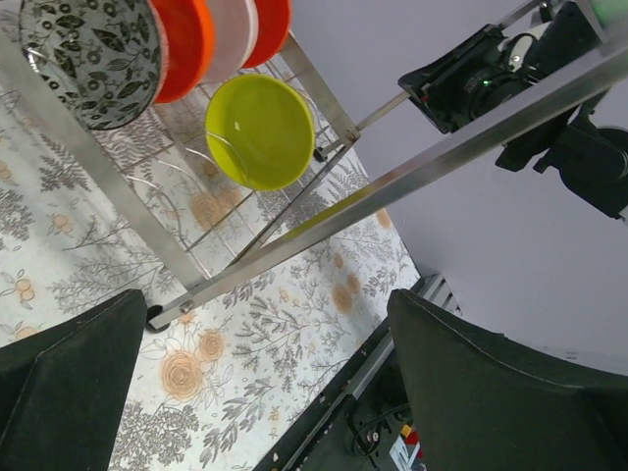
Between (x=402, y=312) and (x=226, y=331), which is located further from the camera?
(x=226, y=331)

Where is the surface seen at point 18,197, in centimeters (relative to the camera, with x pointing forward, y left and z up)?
(30.4, 22.8, 2.9)

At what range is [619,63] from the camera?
168 millimetres

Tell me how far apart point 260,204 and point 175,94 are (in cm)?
17.8

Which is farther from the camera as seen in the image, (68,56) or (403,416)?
(403,416)

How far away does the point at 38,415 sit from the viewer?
76 millimetres

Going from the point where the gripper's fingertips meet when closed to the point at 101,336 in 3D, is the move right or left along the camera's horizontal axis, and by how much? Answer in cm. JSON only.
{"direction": "left", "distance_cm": 3.9}

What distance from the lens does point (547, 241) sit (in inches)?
27.95

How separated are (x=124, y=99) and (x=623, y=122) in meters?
0.638

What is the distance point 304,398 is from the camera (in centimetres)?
44.9

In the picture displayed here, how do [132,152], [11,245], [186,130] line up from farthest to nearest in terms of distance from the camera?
1. [186,130]
2. [132,152]
3. [11,245]

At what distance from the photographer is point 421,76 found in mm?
500

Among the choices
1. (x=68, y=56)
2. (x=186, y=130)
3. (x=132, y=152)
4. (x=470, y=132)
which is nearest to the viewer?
(x=470, y=132)

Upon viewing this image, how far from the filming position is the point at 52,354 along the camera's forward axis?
8.2 cm

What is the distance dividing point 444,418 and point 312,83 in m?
0.547

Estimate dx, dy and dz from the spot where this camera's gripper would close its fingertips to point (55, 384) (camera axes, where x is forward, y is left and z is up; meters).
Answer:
(-0.066, 0.037, -0.011)

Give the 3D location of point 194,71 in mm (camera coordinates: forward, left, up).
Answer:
(357, 103, 142)

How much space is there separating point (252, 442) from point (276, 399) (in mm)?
49

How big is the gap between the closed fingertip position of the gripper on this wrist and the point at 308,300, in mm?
368

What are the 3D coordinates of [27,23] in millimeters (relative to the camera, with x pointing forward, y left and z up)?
(300, 217, 162)

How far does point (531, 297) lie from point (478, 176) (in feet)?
0.749

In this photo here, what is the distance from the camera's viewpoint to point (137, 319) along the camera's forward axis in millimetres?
136

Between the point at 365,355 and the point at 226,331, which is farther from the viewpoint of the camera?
the point at 365,355

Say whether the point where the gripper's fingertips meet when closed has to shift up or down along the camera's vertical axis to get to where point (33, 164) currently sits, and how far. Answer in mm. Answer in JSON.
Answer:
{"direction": "up", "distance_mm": 78}

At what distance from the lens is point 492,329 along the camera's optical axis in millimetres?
802

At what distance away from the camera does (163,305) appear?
36.0 centimetres

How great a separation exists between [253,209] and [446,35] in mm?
432
